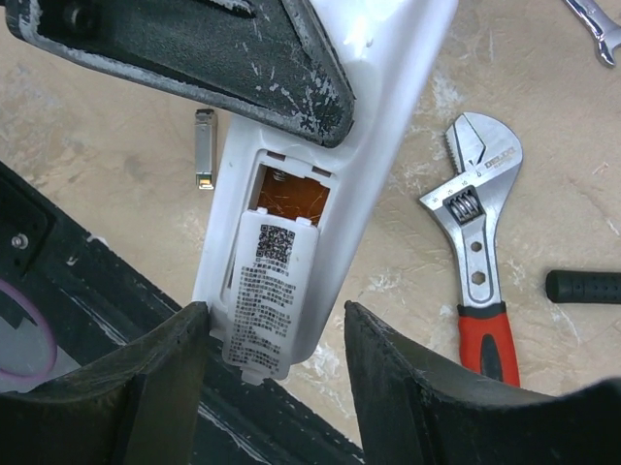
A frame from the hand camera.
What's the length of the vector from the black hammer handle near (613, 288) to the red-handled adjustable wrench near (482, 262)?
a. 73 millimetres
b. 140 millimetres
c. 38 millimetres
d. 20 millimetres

a

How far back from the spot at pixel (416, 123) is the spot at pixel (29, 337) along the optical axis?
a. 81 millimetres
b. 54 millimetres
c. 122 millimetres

a

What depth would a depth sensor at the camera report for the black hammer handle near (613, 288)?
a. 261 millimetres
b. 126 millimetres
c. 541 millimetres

a

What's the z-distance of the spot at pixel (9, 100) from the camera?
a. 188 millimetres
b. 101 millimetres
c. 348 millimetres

c

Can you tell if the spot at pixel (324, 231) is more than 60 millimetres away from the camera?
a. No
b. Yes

b

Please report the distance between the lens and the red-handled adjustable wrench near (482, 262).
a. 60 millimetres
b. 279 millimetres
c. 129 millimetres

b

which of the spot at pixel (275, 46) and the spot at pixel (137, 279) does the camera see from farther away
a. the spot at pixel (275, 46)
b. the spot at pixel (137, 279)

b

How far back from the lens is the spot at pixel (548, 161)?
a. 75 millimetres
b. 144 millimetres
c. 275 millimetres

c

